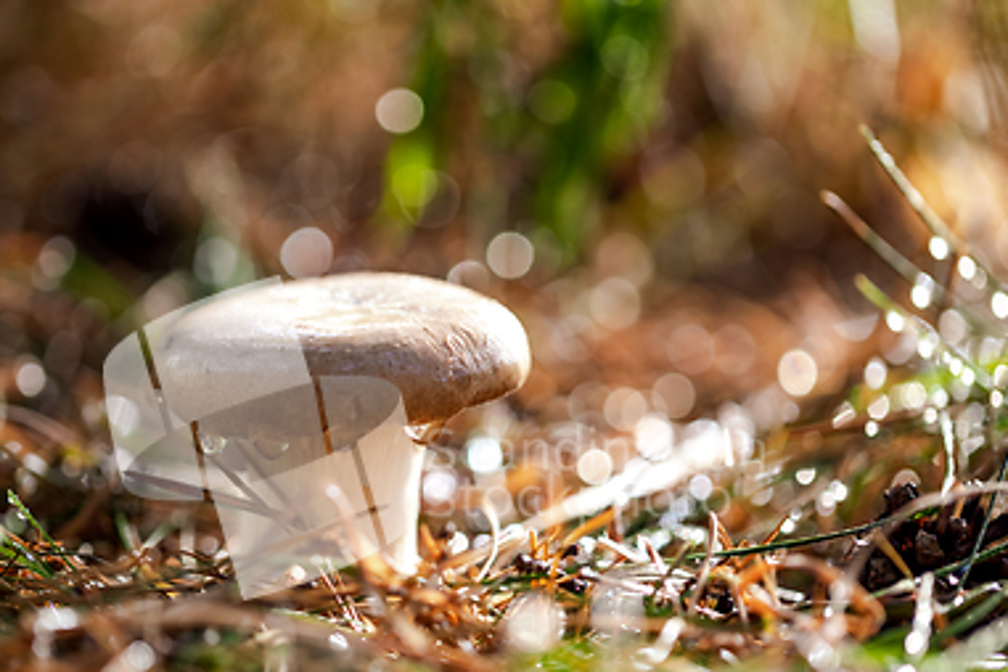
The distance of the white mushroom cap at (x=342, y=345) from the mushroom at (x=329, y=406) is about 1 centimetre.
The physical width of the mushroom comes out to 6 centimetres.
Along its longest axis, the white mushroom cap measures 7 centimetres.
